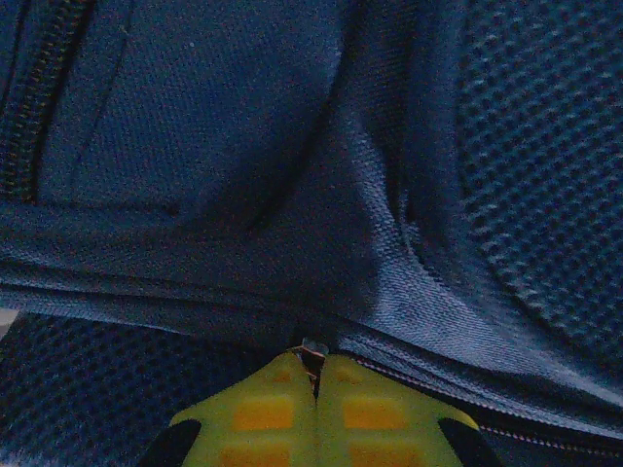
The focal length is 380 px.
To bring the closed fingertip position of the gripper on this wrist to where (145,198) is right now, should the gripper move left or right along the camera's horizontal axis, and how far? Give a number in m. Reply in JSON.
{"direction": "left", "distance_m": 0.043}

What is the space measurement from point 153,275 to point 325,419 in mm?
58

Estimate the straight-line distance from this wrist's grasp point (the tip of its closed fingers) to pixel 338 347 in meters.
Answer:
0.010

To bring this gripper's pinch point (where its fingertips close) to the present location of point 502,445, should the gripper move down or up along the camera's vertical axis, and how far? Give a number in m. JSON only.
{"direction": "down", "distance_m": 0.021}

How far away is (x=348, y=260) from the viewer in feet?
0.309

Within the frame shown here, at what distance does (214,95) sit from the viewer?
0.093 metres

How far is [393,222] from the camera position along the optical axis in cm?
9.0

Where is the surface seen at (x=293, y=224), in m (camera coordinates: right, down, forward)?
(-0.005, -0.003, 0.096)

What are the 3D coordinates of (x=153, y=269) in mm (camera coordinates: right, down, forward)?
(-40, 8, 96)

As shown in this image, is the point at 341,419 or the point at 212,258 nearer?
the point at 341,419

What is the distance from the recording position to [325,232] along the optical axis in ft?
0.309

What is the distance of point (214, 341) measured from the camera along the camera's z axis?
0.102 m

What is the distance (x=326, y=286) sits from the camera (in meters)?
0.097

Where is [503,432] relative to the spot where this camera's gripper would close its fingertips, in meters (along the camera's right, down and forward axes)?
(0.050, 0.018, 0.008)

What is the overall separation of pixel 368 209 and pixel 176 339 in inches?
2.37

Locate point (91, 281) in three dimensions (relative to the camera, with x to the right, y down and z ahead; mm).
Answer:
(-57, 11, 97)

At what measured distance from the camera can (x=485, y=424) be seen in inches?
3.99

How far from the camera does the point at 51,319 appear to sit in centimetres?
10.2

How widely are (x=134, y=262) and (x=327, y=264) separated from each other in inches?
1.90

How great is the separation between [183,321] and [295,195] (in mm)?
44

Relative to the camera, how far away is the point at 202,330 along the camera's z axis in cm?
10.0

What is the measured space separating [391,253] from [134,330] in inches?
2.77

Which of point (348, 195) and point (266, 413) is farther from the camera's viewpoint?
point (348, 195)
